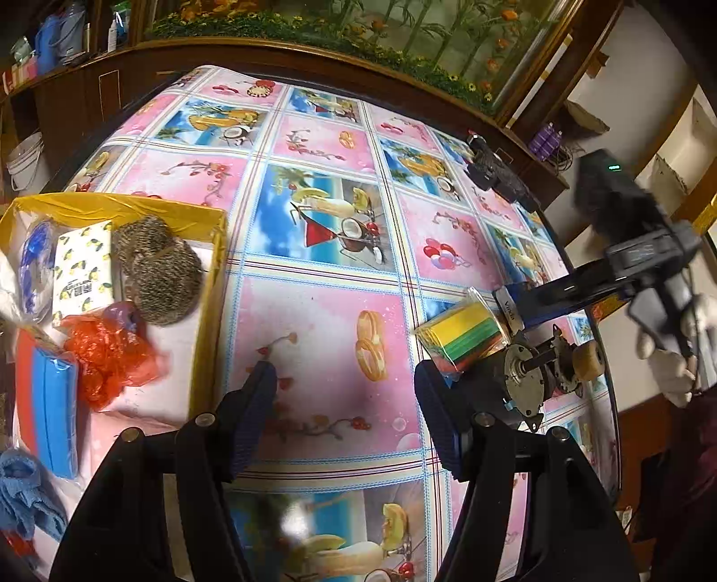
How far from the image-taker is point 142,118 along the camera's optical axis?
231mm

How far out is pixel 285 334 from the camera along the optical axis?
0.180m

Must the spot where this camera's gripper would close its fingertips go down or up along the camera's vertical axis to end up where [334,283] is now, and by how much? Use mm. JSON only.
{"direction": "up", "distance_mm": 43}

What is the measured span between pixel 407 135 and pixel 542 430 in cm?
48.7

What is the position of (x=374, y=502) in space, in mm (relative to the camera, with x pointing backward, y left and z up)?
(-138, -19, -131)

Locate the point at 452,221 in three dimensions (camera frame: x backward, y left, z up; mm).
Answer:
(-319, -134, 90)

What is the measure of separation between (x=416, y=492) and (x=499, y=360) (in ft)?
0.347

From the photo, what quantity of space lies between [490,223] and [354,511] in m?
0.392

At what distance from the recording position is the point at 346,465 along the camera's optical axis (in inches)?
5.79

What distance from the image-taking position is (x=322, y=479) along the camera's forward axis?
138mm

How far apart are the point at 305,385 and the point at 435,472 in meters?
0.113

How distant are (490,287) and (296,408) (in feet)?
0.796

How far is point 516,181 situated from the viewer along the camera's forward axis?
0.442 m

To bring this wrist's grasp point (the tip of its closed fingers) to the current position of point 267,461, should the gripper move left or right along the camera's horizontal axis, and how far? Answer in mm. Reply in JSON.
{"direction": "left", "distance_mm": 44}

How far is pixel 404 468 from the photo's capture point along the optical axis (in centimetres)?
15.6

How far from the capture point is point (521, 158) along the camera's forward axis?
1.098 meters

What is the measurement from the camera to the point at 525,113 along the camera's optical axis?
106.3 centimetres

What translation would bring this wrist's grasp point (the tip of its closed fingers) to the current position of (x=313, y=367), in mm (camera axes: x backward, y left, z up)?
(-44, 20, -13)

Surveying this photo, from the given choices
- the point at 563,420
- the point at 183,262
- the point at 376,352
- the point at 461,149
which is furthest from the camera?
the point at 461,149

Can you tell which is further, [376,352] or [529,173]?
[529,173]

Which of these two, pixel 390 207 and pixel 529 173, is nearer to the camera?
pixel 390 207

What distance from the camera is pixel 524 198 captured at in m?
0.449

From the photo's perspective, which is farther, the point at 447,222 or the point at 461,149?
the point at 461,149

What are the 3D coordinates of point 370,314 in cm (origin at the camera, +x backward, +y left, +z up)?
(-21.0, -2.0, -1.5)

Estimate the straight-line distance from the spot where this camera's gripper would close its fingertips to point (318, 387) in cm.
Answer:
4.8

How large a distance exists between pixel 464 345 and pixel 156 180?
314mm

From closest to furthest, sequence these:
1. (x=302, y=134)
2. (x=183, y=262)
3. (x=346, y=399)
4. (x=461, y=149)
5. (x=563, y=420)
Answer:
(x=183, y=262), (x=346, y=399), (x=563, y=420), (x=302, y=134), (x=461, y=149)
